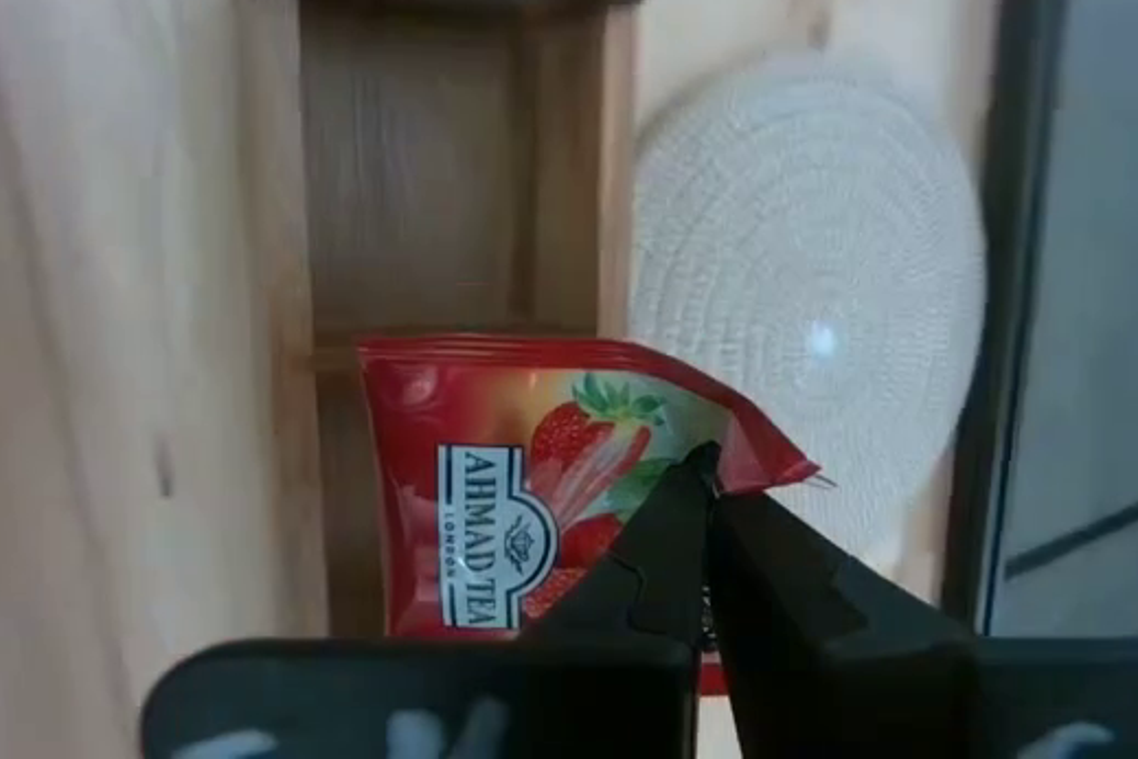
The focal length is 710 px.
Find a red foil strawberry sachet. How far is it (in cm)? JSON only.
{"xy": [531, 428], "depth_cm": 10.4}
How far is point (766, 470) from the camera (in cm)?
9.8
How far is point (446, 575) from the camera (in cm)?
10.9
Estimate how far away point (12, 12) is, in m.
0.141
